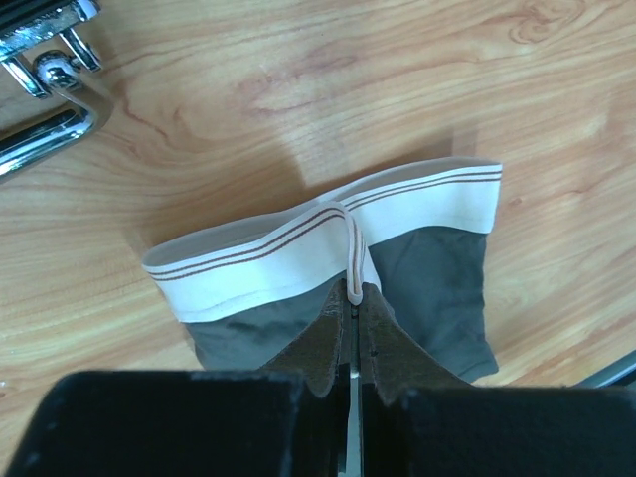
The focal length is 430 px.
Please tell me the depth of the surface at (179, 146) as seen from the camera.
16.9 centimeters from the camera.
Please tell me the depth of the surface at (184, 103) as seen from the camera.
16.2 centimeters from the camera.
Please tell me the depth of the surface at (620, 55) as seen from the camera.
22.2 centimeters from the camera.
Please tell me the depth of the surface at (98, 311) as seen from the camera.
19.2 centimeters from the camera.
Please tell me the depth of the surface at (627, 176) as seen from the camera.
27.7 centimeters from the camera.
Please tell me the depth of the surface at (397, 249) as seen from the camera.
22.4 centimeters from the camera.
